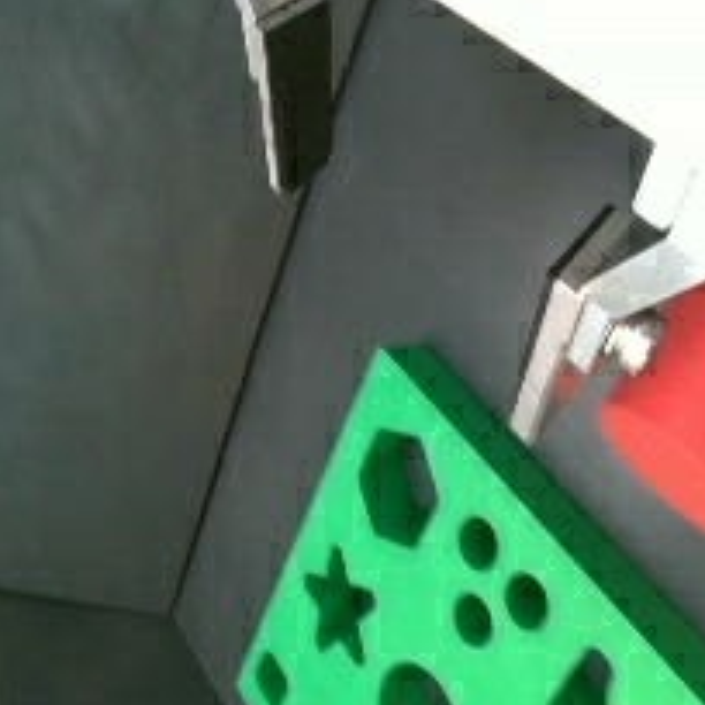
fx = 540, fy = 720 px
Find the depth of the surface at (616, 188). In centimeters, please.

27.7 centimeters from the camera.

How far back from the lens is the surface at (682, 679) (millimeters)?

The depth is 222 millimeters.

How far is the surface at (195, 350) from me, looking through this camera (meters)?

Depth: 0.425 meters.

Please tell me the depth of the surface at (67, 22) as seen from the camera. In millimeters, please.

Roughly 339 millimeters.

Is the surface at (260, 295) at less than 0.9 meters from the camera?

yes

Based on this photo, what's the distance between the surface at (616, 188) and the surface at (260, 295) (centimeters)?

About 25.1 centimeters, straight-line.

